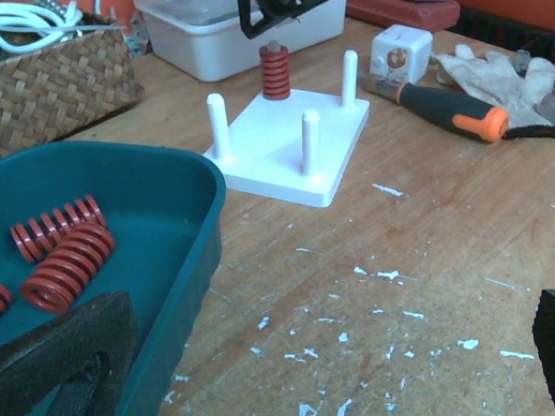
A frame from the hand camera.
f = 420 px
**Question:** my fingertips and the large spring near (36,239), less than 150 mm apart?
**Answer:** No

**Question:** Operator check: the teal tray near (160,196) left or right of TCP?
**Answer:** Left

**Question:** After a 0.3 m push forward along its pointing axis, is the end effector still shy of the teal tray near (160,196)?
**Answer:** No

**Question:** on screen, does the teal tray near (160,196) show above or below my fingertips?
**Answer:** Above

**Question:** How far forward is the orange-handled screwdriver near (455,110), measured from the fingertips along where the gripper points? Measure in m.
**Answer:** 0.327 m

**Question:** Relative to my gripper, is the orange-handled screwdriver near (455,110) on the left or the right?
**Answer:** Right

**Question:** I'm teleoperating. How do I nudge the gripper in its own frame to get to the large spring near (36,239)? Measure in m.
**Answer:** 0.197 m to the left / 0.092 m down / 0.151 m forward

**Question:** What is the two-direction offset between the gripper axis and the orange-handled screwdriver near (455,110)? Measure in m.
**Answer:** 0.120 m to the right / 0.060 m down

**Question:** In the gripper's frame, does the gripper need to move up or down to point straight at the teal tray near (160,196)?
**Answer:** Down

